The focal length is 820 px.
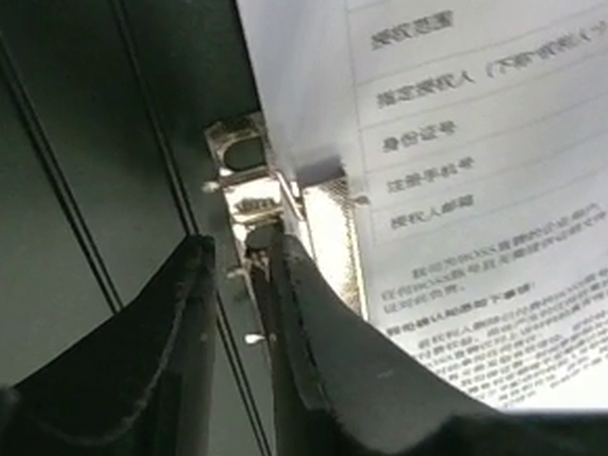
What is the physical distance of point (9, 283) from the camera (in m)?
0.155

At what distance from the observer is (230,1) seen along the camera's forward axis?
131mm

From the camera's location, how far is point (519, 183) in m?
0.188

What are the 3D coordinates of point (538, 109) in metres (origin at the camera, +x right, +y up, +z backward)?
(0.049, 0.025, -0.174)

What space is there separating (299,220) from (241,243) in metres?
0.013

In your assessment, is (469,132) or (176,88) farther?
(469,132)

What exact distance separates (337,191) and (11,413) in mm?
134

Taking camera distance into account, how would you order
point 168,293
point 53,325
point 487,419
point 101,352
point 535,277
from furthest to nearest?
1. point 535,277
2. point 53,325
3. point 168,293
4. point 101,352
5. point 487,419

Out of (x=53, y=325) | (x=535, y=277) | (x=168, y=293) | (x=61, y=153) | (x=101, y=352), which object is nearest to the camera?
(x=101, y=352)

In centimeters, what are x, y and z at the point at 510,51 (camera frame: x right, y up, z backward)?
(4.0, 3.4, -15.9)

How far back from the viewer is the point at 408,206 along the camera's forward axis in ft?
0.591

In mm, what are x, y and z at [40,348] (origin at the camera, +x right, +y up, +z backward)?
(-55, -25, -170)

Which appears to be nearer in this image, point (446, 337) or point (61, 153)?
point (61, 153)

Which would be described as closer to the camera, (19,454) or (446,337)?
(19,454)

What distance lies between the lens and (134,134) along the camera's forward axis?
0.463 ft

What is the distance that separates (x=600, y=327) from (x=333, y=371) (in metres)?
0.186

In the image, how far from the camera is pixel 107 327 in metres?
0.099

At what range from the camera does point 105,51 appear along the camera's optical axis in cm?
12.8

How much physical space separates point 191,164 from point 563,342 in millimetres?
144

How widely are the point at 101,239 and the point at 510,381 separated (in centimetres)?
14.6

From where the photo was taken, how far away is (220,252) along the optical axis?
0.559 feet

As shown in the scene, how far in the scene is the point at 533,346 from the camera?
0.797 ft
